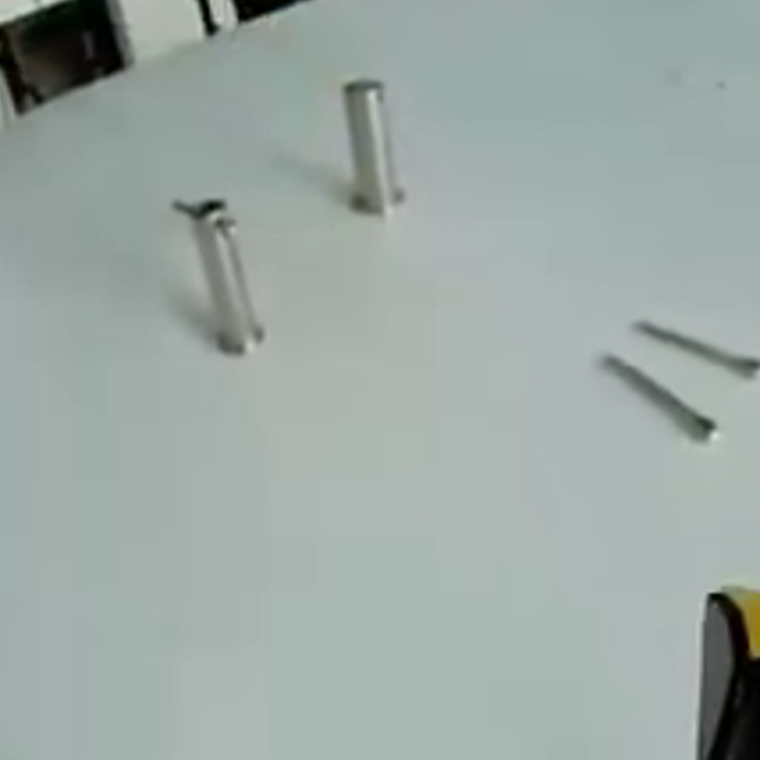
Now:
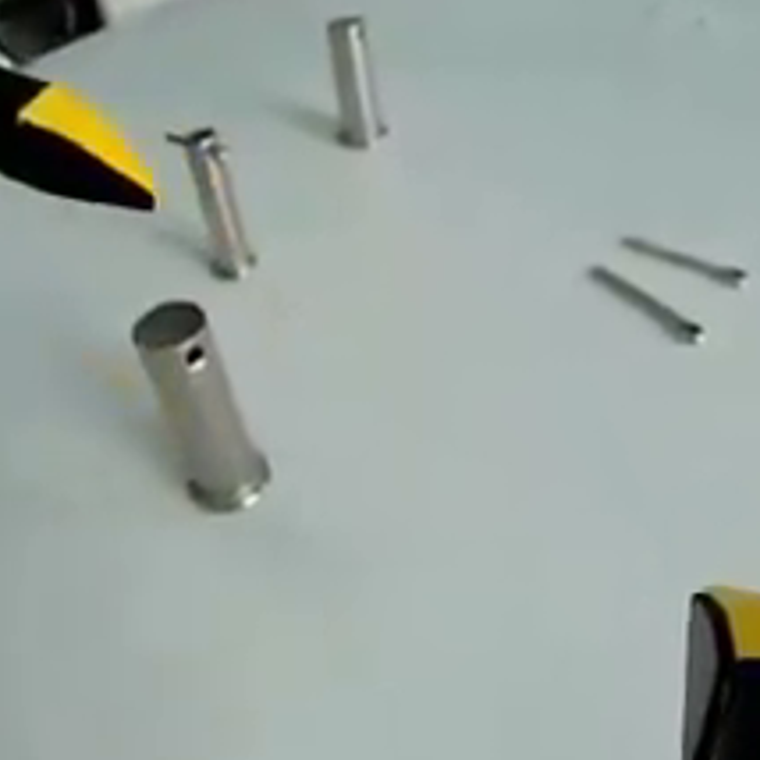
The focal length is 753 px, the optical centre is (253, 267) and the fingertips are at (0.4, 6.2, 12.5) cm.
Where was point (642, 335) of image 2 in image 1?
[656, 431]
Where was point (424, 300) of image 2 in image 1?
[434, 383]
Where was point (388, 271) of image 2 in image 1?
[399, 351]
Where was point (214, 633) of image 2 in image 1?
[209, 709]
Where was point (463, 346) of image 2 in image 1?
[472, 434]
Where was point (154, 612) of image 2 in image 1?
[149, 683]
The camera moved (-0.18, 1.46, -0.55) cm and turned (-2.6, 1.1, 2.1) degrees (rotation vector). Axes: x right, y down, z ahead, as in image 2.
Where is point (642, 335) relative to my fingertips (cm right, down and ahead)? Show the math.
Same point in image 1: (656, 431)
Lens distortion: too large to triangulate
Estimated depth ≈ 22.9 cm
Right of the camera ≈ 13.1 cm
Down from the camera ≈ 2.3 cm
Offset = (right, down, depth) − fingertips = (13.1, 2.3, 22.9) − (0.4, 6.2, 12.5) = (12.7, -3.9, 10.4) cm
Between the fingers? no
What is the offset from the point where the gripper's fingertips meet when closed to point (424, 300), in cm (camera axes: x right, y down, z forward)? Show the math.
Same point in image 1: (434, 383)
Lens distortion: small
Without the rotation = (434, 383) rotated by (2.6, -1.1, -2.1) degrees = (421, 341)
Shift in y = 341 − 300 = 41 px
Pixels from centre = 341 − 267 = 74 px
Depth = (focal length × move down − pixels from centre × move ahead) / shift = (753 × 1.46 − 74 × (-0.55)) / 41 = (1099.38 − (-40.7)) / 41 = 1140.08 / 41 = 27.8 cm
Right of the camera = (x − centre x) × depth / focal length = (424 − 253) × 27.8 / 753 = 6.3 cm
Down from the camera = (y − centre y) × depth / focal length = (300 − 267) × 27.8 / 753 = 1.2 cm
Offset = (right, down, depth) − fingertips = (6.3, 1.2, 27.8) − (0.4, 6.2, 12.5) = (5.9, -5.0, 15.3) cm
Between the fingers? no
